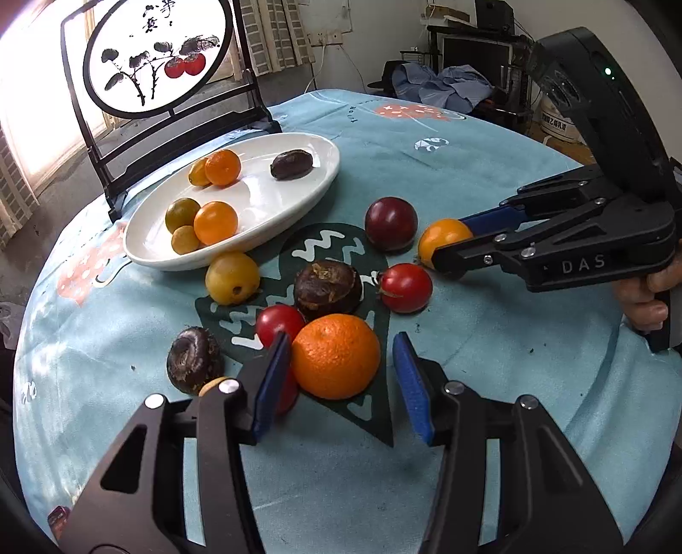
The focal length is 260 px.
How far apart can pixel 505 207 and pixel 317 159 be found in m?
0.213

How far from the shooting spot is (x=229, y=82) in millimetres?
811

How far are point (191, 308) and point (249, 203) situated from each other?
0.426 ft

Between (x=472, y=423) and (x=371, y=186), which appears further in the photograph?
(x=371, y=186)

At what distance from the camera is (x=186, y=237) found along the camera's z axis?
193 mm

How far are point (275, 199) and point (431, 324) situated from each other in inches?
7.45

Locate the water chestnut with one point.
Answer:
(327, 288)

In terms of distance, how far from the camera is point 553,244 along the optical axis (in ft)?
0.265

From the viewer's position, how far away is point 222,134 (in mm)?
431

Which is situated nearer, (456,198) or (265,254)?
(265,254)

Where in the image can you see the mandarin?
(334, 355)

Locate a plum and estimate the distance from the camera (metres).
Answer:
[232, 277], 0.162 metres

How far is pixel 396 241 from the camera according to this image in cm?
17.9

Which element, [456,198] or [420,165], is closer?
[456,198]

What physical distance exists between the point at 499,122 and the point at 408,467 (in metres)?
1.135

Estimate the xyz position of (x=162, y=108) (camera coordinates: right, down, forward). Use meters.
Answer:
(-0.329, -0.297, 0.329)

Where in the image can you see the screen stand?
(170, 124)

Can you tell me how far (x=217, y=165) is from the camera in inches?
10.60

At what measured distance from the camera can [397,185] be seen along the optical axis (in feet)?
0.838

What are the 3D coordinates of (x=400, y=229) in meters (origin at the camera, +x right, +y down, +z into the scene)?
(0.041, -0.028, 0.175)

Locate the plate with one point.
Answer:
[324, 169]

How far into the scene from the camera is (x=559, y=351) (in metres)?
0.115
